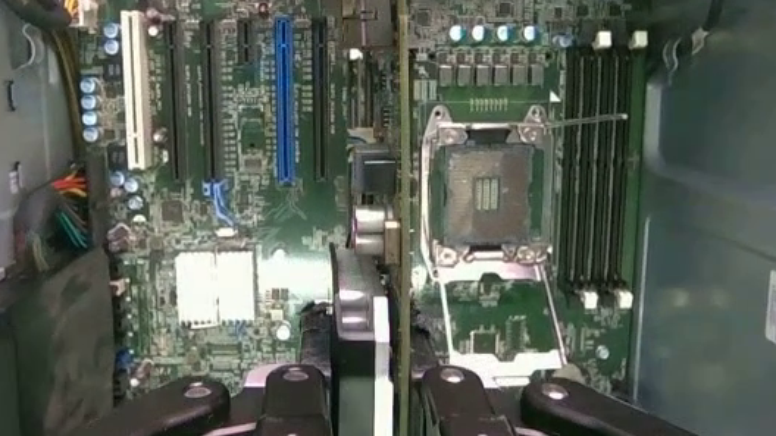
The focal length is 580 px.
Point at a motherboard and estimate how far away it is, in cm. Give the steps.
Location: (240, 121)
Edge pixels: (105, 159), (638, 154)
Span in pixels = sqrt((638 - 105)^2 + (159 - 154)^2) = 533 px
Physical span: about 30.7 cm
Distance = focal length * physical span / span in pixels = 580 * 30.7 / 533 = 33.4 cm
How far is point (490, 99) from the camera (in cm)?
32.9
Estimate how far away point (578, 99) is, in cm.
32.9
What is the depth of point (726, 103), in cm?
26.2
